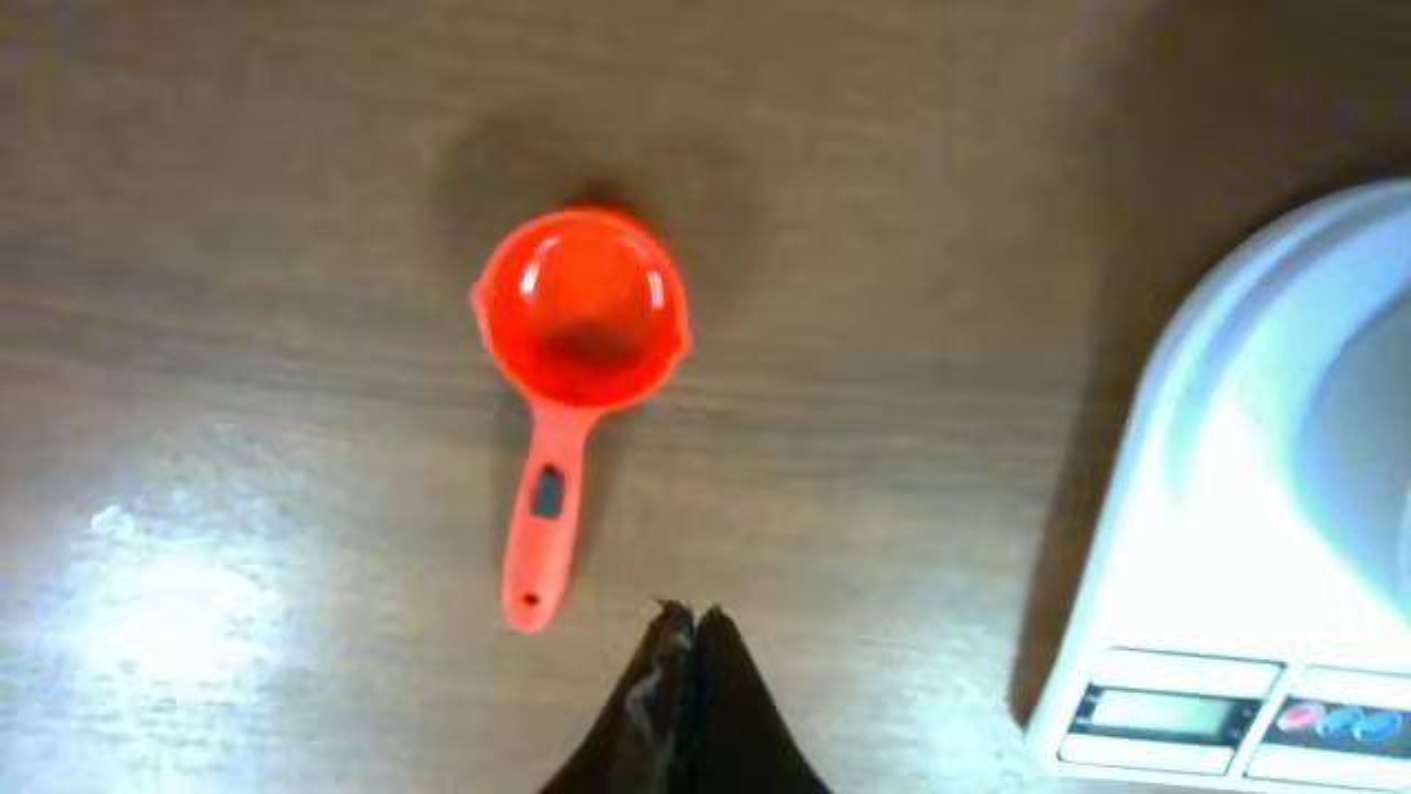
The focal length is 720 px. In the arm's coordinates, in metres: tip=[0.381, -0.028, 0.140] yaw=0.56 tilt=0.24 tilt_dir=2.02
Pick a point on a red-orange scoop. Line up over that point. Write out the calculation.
Red-orange scoop: pixel (576, 296)
Spot straight below the gripper: (692, 403)
Gap right in the picture: about -0.036 m
Gap up in the picture: about 0.037 m
Picture right, in the arm's axes = (cos(yaw), sin(yaw)) = (cos(0.56), sin(0.56)) = (0.847, 0.531)
Picture up, in the arm's axes = (-sin(yaw), cos(yaw)) = (-0.531, 0.847)
Move = gap right * picture right + gap up * picture up = -0.036 * (0.847, 0.531) + 0.037 * (-0.531, 0.847) = (-0.050, 0.012) m
New position = tip + move = (0.381, -0.028) + (-0.050, 0.012) = (0.331, -0.016) m
Length of the move = sqrt((-0.050)^2 + 0.012^2) = 0.051 m
Lined up already (within 0.02 m)? 0.051 >= 0.02, so no
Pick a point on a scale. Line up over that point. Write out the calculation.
Scale: pixel (1231, 676)
Spot straight below the gripper: (692, 403)
Gap right in the picture: about 0.191 m
Gap up in the picture: about -0.094 m
Picture right, in the arm's axes = (cos(yaw), sin(yaw)) = (cos(0.56), sin(0.56)) = (0.847, 0.531)
Picture up, in the arm's axes = (-sin(yaw), cos(yaw)) = (-0.531, 0.847)
Move = gap right * picture right + gap up * picture up = 0.191 * (0.847, 0.531) + (-0.094) * (-0.531, 0.847) = (0.212, 0.022) m
New position = tip + move = (0.381, -0.028) + (0.212, 0.022) = (0.593, -0.006) m
Length of the move = sqrt(0.212^2 + 0.022^2) = 0.213 m
Lined up already (within 0.02 m)? 0.213 >= 0.02, so no
